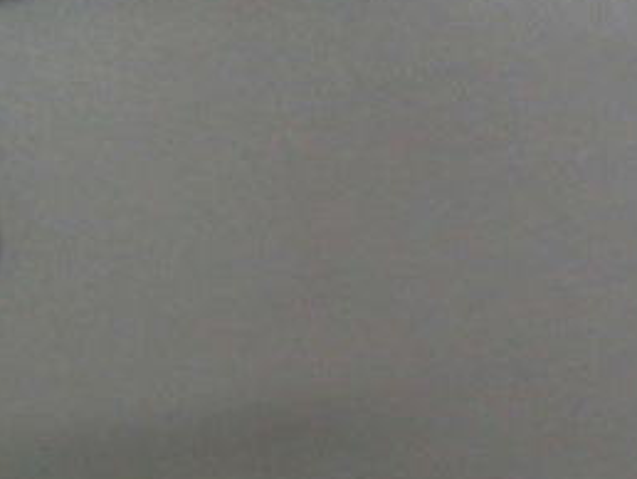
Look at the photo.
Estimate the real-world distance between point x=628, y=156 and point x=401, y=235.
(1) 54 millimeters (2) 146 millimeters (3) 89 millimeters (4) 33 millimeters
2
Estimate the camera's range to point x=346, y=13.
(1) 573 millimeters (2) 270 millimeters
1
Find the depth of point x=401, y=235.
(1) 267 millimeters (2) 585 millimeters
2
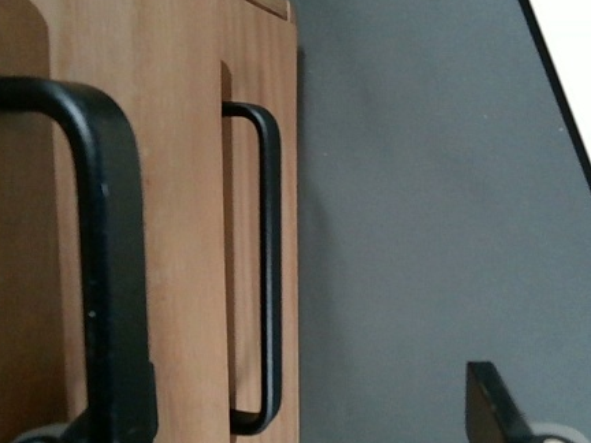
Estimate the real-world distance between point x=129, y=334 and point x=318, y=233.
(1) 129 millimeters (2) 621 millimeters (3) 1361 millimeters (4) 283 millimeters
4
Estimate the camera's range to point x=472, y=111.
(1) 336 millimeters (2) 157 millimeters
1
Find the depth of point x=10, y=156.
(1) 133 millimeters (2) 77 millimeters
1
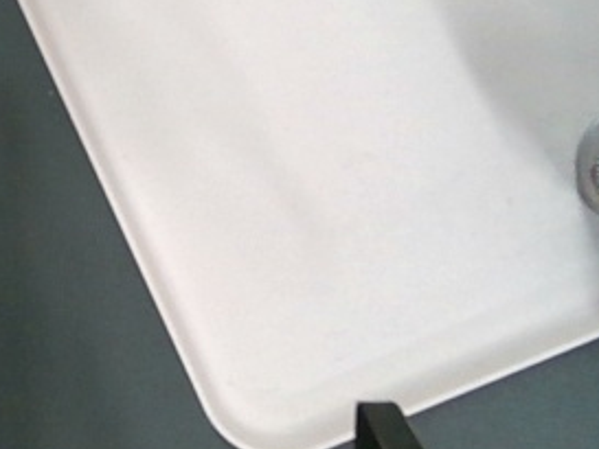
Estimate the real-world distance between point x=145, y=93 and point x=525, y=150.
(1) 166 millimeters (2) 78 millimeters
1
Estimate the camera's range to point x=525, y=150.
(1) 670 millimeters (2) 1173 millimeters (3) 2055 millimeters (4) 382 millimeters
4
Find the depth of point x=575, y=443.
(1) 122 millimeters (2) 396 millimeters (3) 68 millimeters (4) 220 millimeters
2
